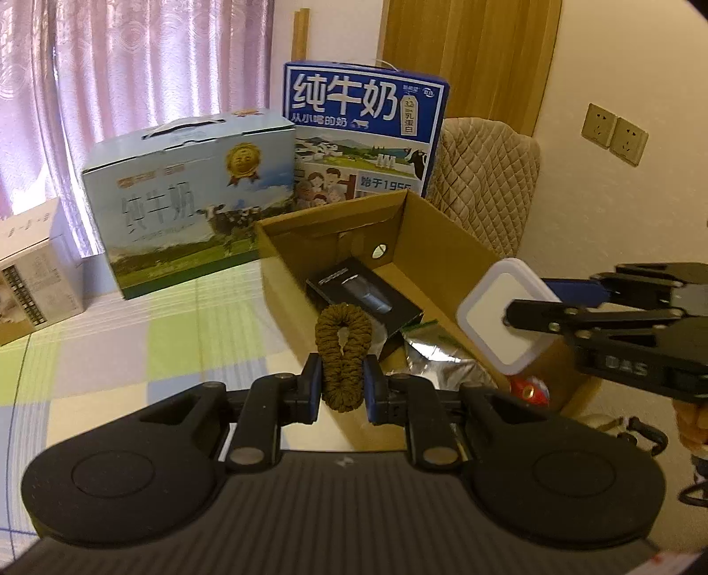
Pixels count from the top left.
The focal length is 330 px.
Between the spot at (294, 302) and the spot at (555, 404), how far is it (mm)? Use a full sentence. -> As the crow flies, the spot at (555, 404) to the spot at (294, 302) is 298 millimeters.
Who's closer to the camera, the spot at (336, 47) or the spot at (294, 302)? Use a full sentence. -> Depth-wise, of the spot at (336, 47) and the spot at (294, 302), the nearer is the spot at (294, 302).
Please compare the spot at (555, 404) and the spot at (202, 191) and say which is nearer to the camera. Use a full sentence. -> Of the spot at (555, 404) and the spot at (202, 191), nearest the camera position is the spot at (555, 404).
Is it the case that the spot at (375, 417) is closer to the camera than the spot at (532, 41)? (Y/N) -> Y
